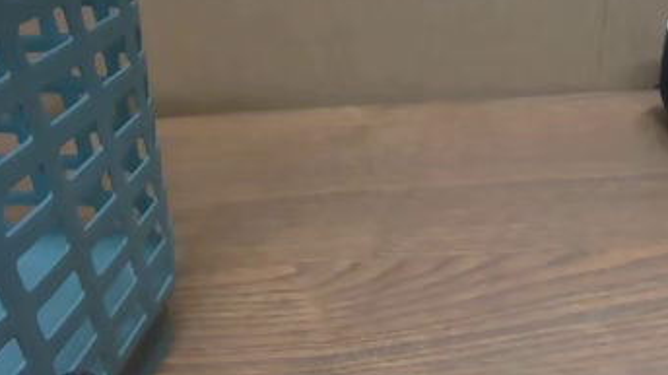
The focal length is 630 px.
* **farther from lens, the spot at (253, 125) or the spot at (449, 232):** the spot at (253, 125)
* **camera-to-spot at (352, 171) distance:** 51.2 centimetres
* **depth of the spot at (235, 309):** 38.5 centimetres
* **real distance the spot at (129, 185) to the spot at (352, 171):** 24.3 centimetres
